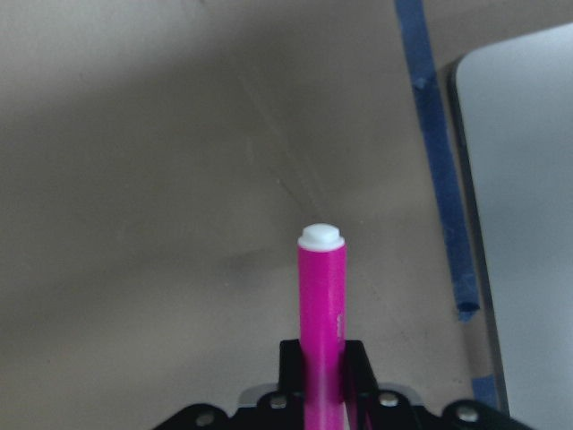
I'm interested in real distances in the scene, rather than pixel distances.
The distance separating point (18, 160) and point (519, 24) is roughly 0.201 m.
A string stretched from point (91, 303) to point (125, 61) would measure 0.103 m.
Seen from the camera, point (333, 192) lies at a depth of 0.169 m.
From where the picture was taken, point (312, 284) is about 0.140 m away.
